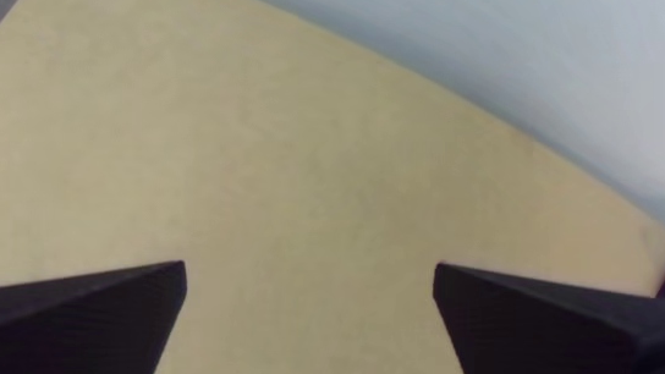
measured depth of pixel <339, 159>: 15.4 in.
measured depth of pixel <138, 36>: 14.0 in.
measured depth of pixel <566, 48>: 15.6 in.
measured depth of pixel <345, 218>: 14.8 in.
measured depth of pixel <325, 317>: 13.5 in.
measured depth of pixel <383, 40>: 17.8 in.
